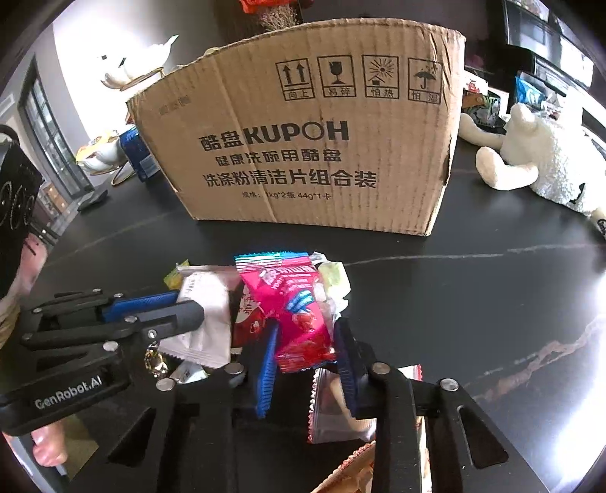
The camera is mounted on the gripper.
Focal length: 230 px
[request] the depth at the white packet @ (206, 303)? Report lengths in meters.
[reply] 0.139 m
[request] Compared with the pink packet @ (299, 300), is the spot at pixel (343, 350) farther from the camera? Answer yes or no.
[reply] No
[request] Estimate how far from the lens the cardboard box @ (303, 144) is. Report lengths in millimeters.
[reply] 127 mm
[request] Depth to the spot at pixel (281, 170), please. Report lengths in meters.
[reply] 0.148 m
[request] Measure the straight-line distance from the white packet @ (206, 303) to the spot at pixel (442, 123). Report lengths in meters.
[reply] 0.173 m
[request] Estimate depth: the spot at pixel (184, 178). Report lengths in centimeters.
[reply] 17.6 cm
